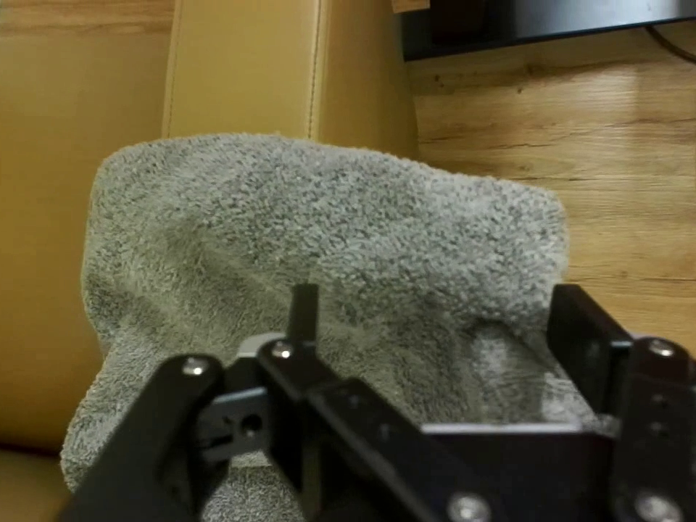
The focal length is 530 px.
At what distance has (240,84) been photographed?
32.2 centimetres

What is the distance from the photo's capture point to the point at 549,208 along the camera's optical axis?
179 millimetres

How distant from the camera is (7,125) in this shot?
0.639m

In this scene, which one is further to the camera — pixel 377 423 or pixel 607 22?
pixel 607 22

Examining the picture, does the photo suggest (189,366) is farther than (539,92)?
No

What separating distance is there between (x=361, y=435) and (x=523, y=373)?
4.44 inches

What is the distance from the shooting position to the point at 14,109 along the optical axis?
0.638 meters

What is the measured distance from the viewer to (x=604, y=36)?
0.992 metres

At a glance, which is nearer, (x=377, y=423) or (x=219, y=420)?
(x=377, y=423)

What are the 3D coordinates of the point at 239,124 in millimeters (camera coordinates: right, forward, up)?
(-66, 322, 83)

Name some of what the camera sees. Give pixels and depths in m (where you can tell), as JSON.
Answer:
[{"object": "flat-topped armrest", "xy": [243, 72], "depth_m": 0.322}, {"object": "wooden floor", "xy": [635, 232], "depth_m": 0.945}, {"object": "towel", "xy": [322, 217]}]

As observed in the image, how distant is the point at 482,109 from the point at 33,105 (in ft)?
2.472

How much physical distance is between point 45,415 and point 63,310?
12.8cm

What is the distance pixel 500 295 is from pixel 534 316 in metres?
0.013

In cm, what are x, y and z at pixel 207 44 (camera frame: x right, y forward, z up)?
(-8.8, 33.3, 13.6)

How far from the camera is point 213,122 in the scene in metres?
0.327

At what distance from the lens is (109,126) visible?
0.608 metres

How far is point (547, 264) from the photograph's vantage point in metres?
0.175
